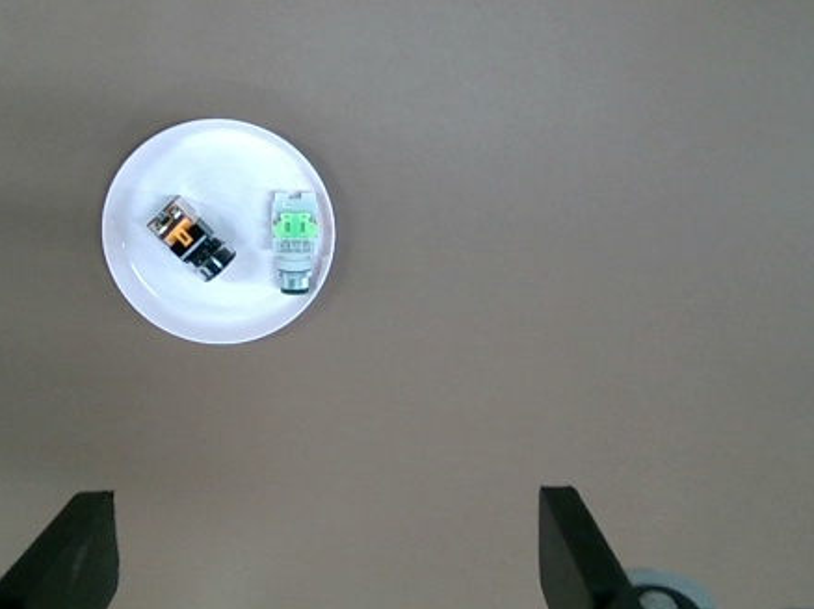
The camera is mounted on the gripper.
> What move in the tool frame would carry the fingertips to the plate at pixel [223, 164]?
left 10.6cm; up 7.2cm; forward 42.7cm
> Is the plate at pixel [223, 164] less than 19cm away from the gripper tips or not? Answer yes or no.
no
